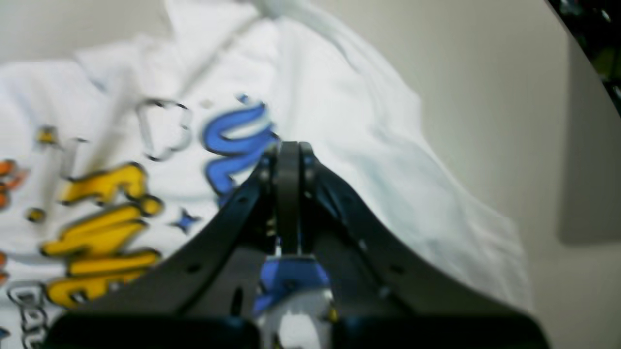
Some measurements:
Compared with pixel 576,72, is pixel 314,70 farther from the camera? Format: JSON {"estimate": false}
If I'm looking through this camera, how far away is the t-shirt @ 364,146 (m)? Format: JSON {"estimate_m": 0.256}
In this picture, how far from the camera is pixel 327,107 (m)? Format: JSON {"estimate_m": 0.267}
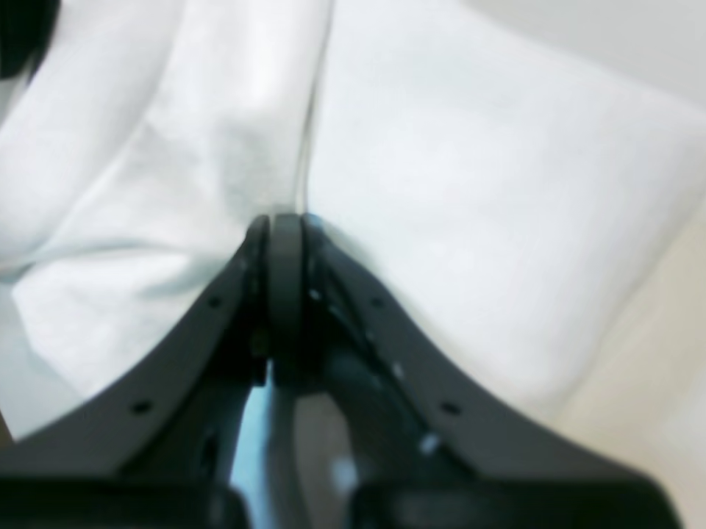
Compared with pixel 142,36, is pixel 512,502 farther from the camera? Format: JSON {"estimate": false}
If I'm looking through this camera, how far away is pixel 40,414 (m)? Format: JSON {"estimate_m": 0.134}
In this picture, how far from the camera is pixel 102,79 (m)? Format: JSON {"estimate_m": 0.130}
